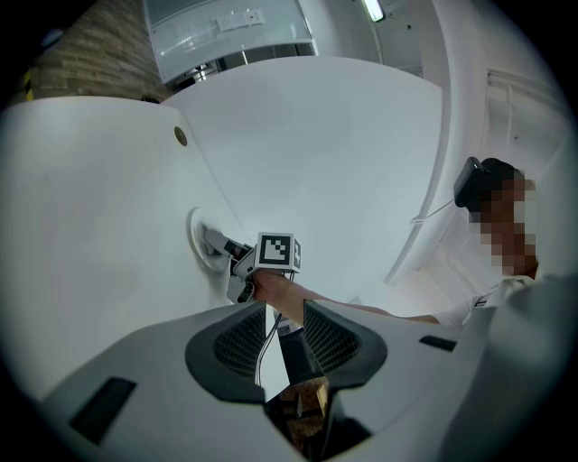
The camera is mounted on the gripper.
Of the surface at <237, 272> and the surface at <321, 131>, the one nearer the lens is the surface at <237, 272>.
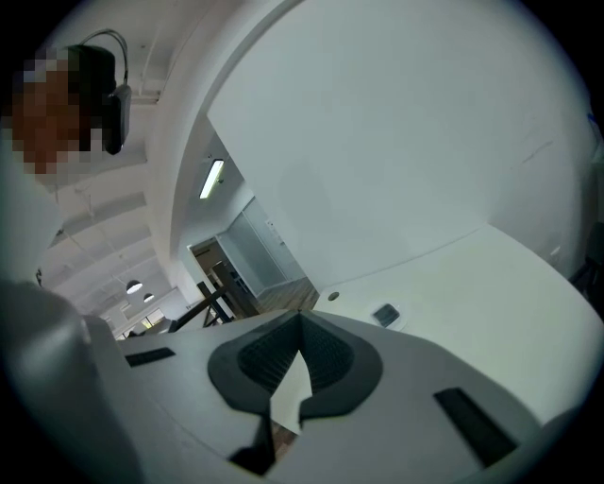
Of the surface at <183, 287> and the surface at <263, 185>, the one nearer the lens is the surface at <263, 185>.
